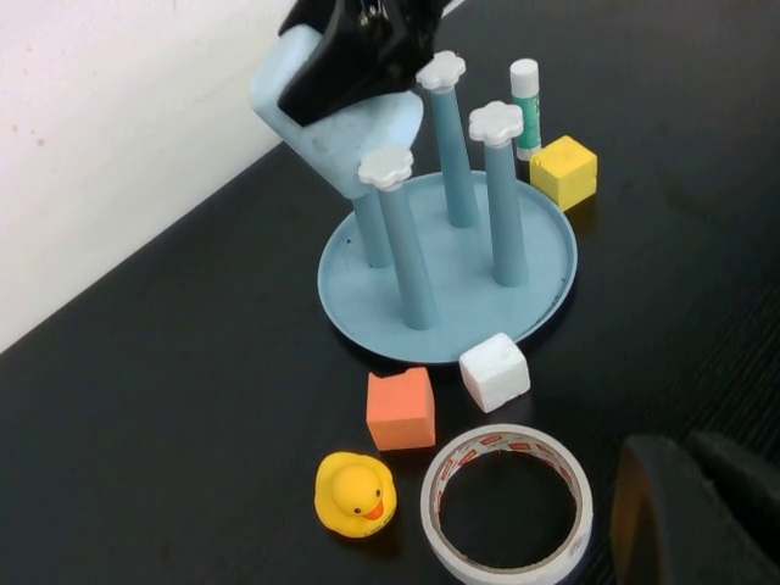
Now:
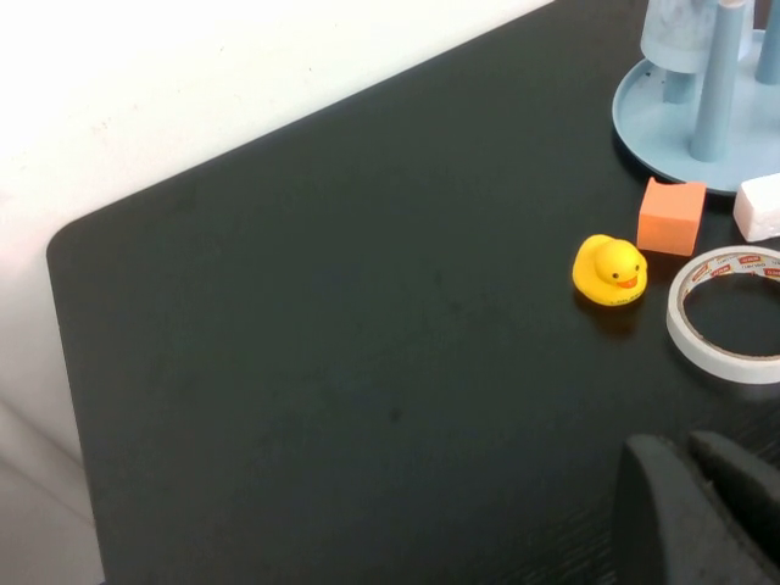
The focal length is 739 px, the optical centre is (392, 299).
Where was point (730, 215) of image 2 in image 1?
[460, 384]
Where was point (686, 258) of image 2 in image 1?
[430, 452]
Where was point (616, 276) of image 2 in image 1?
[358, 510]
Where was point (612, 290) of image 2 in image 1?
[360, 523]
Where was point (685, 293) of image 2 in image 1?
[438, 496]
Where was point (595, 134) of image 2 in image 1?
[308, 321]
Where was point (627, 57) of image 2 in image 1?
[323, 225]
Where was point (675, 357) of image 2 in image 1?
[447, 584]
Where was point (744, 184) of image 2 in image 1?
[463, 357]
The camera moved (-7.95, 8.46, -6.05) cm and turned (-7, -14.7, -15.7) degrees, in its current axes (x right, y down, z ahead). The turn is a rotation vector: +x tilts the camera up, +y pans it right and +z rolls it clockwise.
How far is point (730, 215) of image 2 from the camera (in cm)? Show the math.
Match in image 1: (460, 384)
Lens distortion: small
Corrected for the turn = (460, 384) rotated by (7, 14.7, 15.7) degrees = (642, 339)
Shift in y = 339 − 215 = 124 px
Pixels from centre = 339 − 299 = 40 px
Depth = (focal length × move down − pixels from centre × move ahead) / shift = (739 × 8.46 − 40 × (-6.05)) / 124 = (6251.94 − (-242)) / 124 = 6493.94 / 124 = 52.4 cm
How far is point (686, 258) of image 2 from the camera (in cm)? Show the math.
Match in image 1: (430, 452)
Lens distortion: small
Corrected for the turn = (430, 452) rotated by (7, 14.7, 15.7) degrees = (590, 396)
Shift in y = 396 − 258 = 138 px
Pixels from centre = 396 − 299 = 97 px
Depth = (focal length × move down − pixels from centre × move ahead) / shift = (739 × 8.46 − 97 × (-6.05)) / 138 = (6251.94 − (-586.85)) / 138 = 6838.79 / 138 = 49.6 cm
